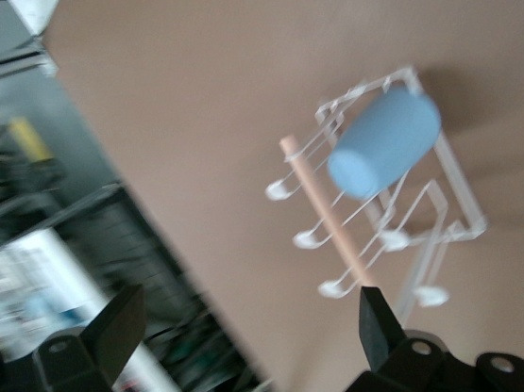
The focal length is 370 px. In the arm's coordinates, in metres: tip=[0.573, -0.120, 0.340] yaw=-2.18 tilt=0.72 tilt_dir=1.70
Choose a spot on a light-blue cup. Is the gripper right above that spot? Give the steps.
Light-blue cup: at (395, 132)
Spot straight below the gripper: (404, 118)
Gap right in the picture ≈ -0.002 m
Gap up in the picture ≈ -0.006 m
Picture right, in the arm's axes = (cos(yaw), sin(yaw)) = (cos(-2.18), sin(-2.18)) = (-0.572, -0.820)
Picture up, in the arm's axes = (-sin(yaw), cos(yaw)) = (0.820, -0.572)
Move = gap right · picture right + gap up · picture up = -0.002 · (-0.572, -0.820) + (-0.006) · (0.820, -0.572) = (-0.004, 0.005) m
New position = tip + move = (0.573, -0.120) + (-0.004, 0.005) = (0.569, -0.115) m
Distance to move = √((-0.004)² + 0.005²) = 0.006 m
Lined up (within 0.02 m)? 0.006 < 0.02, so yes
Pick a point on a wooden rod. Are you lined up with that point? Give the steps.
Wooden rod: at (321, 203)
Spot straight below the gripper: (404, 118)
Gap right in the picture ≈ -0.047 m
Gap up in the picture ≈ -0.068 m
Picture right, in the arm's axes = (cos(yaw), sin(yaw)) = (cos(-2.18), sin(-2.18)) = (-0.572, -0.820)
Picture up, in the arm's axes = (-sin(yaw), cos(yaw)) = (0.820, -0.572)
Move = gap right · picture right + gap up · picture up = -0.047 · (-0.572, -0.820) + (-0.068) · (0.820, -0.572) = (-0.029, 0.077) m
New position = tip + move = (0.573, -0.120) + (-0.029, 0.077) = (0.544, -0.043) m
Distance to move = √((-0.029)² + 0.077²) = 0.082 m
Lined up (within 0.02 m)? 0.082 ≥ 0.02, so no
